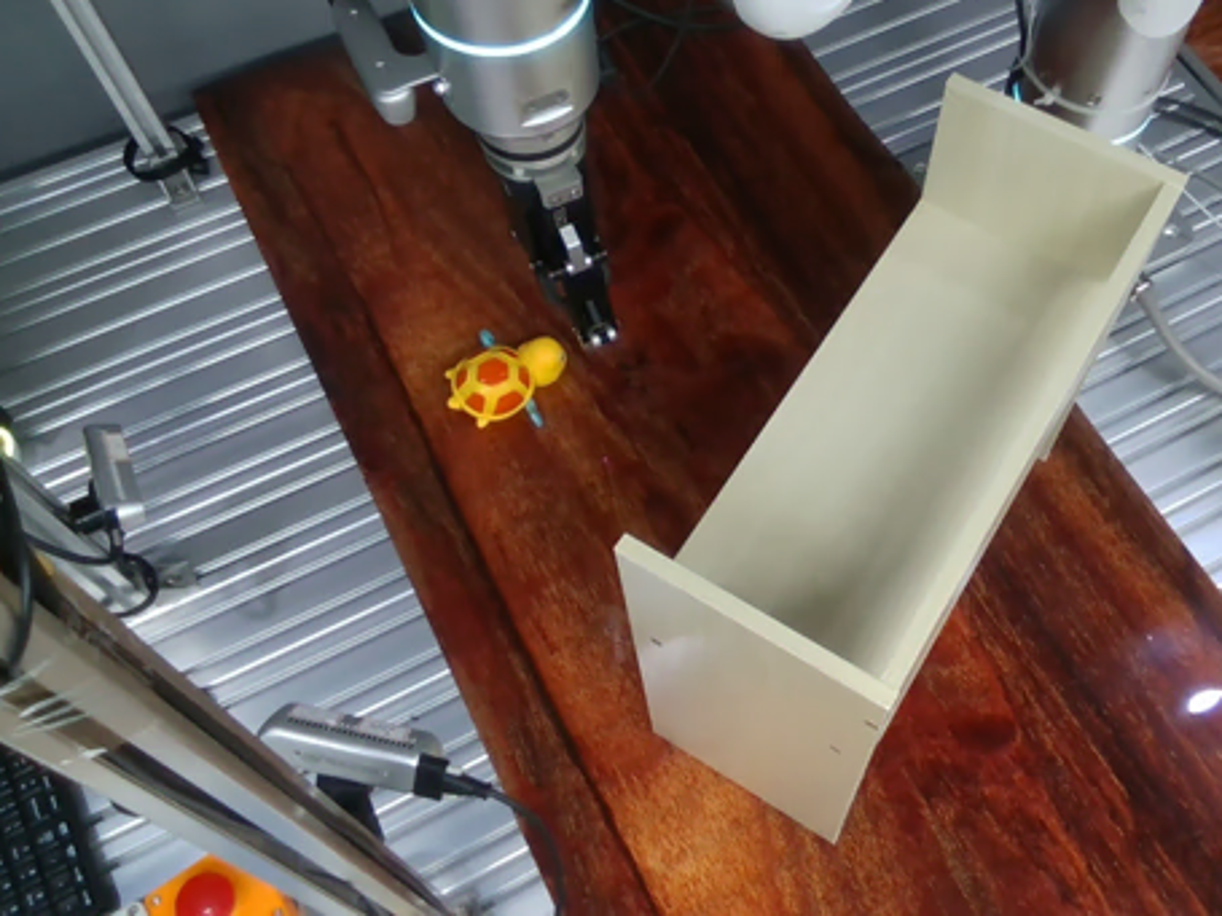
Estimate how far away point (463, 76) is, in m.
0.700
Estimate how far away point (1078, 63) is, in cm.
100.2
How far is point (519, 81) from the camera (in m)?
0.699
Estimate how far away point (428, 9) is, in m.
0.663
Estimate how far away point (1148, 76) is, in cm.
101.0
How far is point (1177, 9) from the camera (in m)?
0.946
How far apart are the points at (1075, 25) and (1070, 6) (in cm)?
1.5
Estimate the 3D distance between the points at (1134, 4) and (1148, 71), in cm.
8.8
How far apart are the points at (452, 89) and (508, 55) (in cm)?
5.6
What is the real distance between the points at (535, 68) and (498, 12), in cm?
4.9
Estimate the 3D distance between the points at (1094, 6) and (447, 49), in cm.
52.1
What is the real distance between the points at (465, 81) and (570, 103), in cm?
6.4
